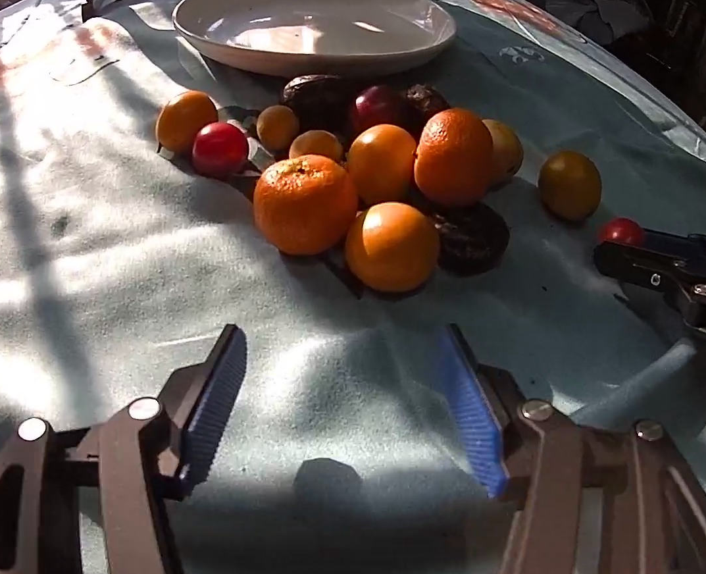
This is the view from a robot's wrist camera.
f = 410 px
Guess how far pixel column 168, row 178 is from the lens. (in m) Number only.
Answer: 0.196
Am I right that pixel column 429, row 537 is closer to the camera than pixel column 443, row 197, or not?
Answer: yes
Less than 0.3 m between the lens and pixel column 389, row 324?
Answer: yes
